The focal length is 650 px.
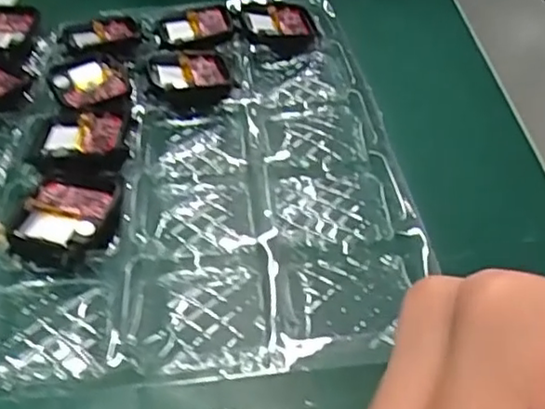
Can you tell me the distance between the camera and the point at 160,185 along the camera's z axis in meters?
0.284

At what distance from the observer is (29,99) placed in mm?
332

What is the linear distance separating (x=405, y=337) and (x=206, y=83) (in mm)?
201

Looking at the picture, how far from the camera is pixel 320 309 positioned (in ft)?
0.765

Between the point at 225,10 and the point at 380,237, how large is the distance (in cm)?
18.8

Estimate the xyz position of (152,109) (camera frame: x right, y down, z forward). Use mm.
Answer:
(-60, -48, 319)

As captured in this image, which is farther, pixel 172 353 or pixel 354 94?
pixel 354 94

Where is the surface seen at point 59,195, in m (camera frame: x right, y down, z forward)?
(-0.090, -0.004, 0.270)

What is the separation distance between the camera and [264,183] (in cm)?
27.6

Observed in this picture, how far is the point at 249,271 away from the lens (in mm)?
249

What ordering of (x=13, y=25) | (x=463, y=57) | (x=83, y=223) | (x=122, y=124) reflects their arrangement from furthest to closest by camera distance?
1. (x=463, y=57)
2. (x=13, y=25)
3. (x=122, y=124)
4. (x=83, y=223)

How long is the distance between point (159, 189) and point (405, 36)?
0.885 ft

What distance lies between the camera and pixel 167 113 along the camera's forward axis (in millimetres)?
320

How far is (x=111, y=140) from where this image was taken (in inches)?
11.52

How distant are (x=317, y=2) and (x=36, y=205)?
0.727 feet

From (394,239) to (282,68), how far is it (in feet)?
0.471

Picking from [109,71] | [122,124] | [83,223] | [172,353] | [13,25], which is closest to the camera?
[172,353]

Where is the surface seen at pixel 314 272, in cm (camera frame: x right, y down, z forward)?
(1.6, 2.5, 24.7)

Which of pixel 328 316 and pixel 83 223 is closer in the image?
pixel 328 316

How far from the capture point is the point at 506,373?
0.135m

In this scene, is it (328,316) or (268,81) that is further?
(268,81)

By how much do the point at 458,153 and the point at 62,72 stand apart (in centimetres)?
36.8

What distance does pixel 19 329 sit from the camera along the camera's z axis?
0.226 metres
